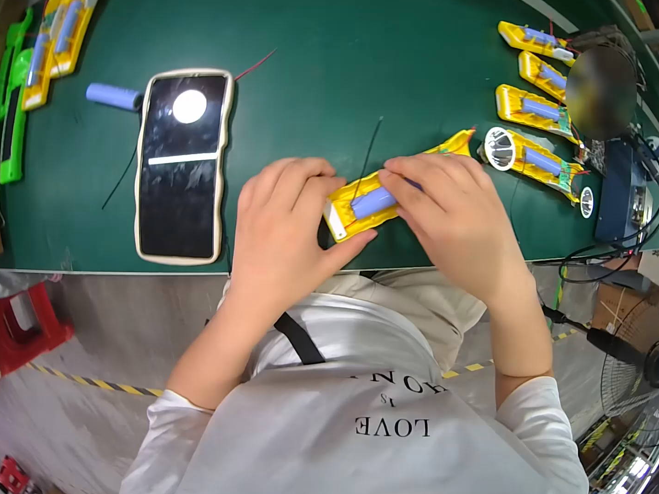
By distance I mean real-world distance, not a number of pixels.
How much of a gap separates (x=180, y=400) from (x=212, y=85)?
310 mm

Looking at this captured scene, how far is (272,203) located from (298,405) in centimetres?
16.5

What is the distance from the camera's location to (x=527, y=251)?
303 mm

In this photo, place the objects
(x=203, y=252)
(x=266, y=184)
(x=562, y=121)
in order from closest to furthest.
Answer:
1. (x=266, y=184)
2. (x=203, y=252)
3. (x=562, y=121)

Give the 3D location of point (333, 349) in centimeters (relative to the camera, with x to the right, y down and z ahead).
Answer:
(0.4, 12.4, 33.2)

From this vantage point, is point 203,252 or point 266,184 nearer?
point 266,184

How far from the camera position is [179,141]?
0.662ft

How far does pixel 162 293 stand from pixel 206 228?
88.7cm

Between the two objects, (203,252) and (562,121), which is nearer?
(203,252)

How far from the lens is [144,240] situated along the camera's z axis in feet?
0.70

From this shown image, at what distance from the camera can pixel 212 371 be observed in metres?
0.24

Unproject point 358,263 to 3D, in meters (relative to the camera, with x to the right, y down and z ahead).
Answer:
(0.027, 0.015, 0.262)

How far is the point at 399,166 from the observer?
208mm

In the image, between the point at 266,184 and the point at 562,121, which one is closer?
the point at 266,184

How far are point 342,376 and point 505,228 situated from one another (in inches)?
7.99

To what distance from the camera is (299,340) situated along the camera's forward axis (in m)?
0.33

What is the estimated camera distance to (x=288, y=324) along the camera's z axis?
1.081ft

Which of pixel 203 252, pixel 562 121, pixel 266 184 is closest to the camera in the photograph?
pixel 266 184

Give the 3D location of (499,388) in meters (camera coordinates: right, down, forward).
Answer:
(0.223, 0.186, 0.294)

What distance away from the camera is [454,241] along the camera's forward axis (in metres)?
0.18

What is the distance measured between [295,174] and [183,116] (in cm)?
11.1

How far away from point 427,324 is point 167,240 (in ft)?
1.27

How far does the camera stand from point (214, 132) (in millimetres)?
206
